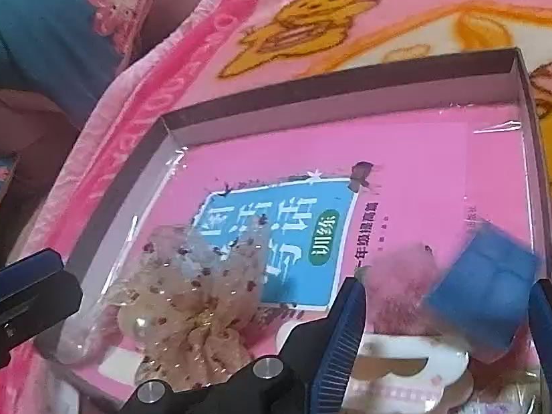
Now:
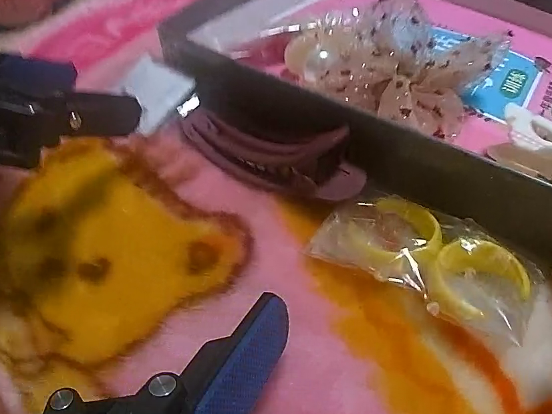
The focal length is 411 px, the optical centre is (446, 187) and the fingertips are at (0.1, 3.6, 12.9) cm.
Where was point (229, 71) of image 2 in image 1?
[81, 386]
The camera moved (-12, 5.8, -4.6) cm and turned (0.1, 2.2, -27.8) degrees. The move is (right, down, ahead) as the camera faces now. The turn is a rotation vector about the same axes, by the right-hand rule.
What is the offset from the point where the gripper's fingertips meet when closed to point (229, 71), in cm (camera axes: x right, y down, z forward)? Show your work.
In image 1: (81, 386)
Lens distortion: too large to triangulate
Depth by eye ≈ 16.8 cm
Right of the camera ≈ -10.2 cm
Down from the camera ≈ -5.4 cm
From the fingertips = (right, down, depth) - fingertips = (-10.2, -5.4, 16.8) - (0.1, 3.6, 12.9) = (-10.3, -9.0, 3.9) cm
Between the fingers? no
